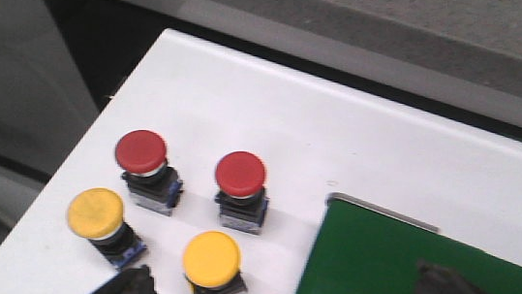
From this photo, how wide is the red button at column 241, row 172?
roughly 3.7 centimeters

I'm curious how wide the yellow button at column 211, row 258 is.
Around 3.6 centimeters, I'd say.

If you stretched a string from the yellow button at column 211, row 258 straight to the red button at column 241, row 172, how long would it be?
Straight line: 7.0 centimeters.

